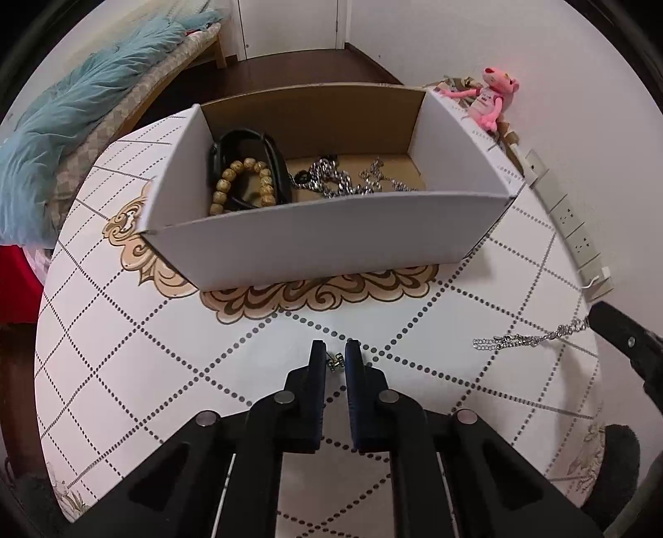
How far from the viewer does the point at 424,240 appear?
13.0 cm

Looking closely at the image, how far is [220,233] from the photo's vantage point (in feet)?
0.32

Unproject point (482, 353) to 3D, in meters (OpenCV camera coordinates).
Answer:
(0.095, 0.046, 0.138)

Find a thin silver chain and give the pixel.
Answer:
(526,340)

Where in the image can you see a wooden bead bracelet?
[244, 182]

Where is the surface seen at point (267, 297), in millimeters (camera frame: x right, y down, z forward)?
(-39, 10, 150)

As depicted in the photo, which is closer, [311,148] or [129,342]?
[129,342]

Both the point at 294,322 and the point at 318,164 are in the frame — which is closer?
the point at 294,322

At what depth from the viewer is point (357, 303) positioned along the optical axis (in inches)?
5.92

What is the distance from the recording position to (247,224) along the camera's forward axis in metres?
0.10

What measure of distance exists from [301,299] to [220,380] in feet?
0.23

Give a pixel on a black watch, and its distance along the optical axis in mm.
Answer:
(248, 143), 162 mm

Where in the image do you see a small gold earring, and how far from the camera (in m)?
(336, 362), 0.135 m

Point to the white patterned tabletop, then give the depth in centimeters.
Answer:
(166,352), 13.2 centimeters

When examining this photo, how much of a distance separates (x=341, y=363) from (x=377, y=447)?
6.9 cm

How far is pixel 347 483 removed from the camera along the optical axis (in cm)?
10.6

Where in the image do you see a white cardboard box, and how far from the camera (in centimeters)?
(323, 244), 11.9 centimeters

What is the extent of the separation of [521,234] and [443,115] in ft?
0.41

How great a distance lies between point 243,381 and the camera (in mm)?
129

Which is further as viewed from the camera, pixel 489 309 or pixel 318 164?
pixel 318 164

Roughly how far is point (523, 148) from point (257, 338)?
0.83 metres

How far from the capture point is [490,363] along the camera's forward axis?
5.30 inches

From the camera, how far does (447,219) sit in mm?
113
